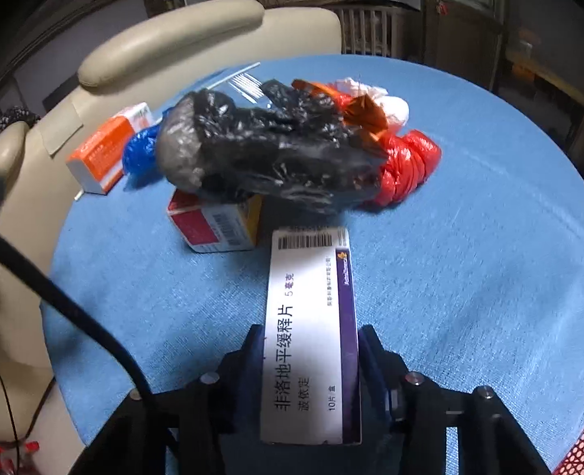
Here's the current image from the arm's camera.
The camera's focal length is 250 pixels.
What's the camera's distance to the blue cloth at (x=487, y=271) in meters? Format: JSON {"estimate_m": 0.127}
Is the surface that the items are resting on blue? Yes, the items are resting on a blue surface.
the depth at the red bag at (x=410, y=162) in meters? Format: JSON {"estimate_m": 0.149}
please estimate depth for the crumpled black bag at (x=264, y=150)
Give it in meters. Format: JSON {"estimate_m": 0.095}
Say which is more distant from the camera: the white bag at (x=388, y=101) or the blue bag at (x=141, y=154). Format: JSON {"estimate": "blue bag"}
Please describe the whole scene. A black gripper is positioned around a white and purple box with Chinese writing on a blue surface. Behind it are crumpled plastic bags in several colours and a couple of other small boxes. A cream-coloured padded seat can be seen on the left.
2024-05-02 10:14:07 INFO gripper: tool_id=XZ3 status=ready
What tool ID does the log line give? The log line gives the tool ID as XZ3.
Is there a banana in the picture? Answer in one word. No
